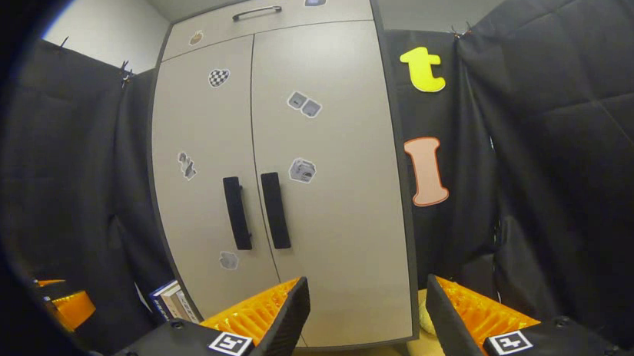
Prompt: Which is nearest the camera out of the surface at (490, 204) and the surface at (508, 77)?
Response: the surface at (508, 77)

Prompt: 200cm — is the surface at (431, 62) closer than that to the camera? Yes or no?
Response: yes

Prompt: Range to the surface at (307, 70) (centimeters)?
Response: ~42.3cm

